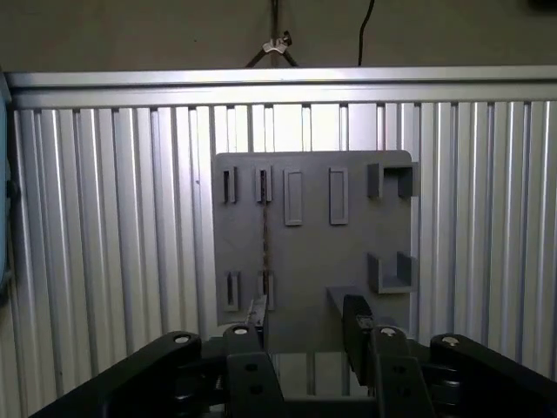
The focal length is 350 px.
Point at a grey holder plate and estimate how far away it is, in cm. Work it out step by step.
Position in the image: (339, 206)
Edges: (314, 153), (318, 350)
Span in pixels = √((318 - 314)² + (350 - 153)²) = 197 px
True span ≈ 21.3 cm
Distance = focal length · true span / span in pixels = 350 · 21.3 / 197 = 37.8 cm
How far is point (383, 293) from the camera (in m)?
0.37
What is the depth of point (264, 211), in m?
0.35
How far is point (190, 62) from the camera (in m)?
1.08
